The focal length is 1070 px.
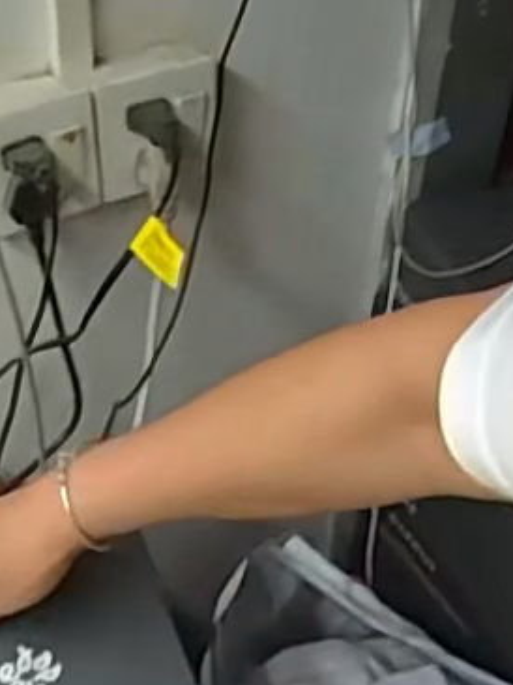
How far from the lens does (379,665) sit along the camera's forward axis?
2.977ft

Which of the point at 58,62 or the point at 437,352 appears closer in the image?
the point at 437,352

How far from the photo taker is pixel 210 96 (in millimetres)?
693

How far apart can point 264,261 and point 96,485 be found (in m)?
0.399

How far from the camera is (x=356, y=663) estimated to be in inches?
34.68

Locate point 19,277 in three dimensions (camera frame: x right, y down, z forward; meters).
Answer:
(-0.164, -0.045, 0.728)

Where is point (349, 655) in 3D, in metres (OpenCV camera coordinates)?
(0.073, 0.250, 0.884)

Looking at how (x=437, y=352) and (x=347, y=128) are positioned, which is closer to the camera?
(x=437, y=352)

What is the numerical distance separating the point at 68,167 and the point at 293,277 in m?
0.283

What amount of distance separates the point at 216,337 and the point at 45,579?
37.7cm

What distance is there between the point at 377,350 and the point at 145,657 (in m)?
0.266

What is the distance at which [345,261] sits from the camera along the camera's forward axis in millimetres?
899

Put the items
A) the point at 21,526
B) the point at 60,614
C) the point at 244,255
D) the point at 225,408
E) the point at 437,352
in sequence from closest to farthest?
the point at 437,352 → the point at 225,408 → the point at 21,526 → the point at 60,614 → the point at 244,255

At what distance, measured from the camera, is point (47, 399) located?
81.8 cm

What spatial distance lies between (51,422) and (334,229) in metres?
0.277

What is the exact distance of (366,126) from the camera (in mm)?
822

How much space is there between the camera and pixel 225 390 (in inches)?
19.34

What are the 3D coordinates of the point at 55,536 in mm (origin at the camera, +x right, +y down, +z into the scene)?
(-104, 99, 550)

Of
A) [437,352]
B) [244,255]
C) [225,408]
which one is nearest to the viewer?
[437,352]

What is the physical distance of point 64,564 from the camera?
0.562 metres

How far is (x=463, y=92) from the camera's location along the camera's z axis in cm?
80.9

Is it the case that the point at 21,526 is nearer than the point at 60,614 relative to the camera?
Yes
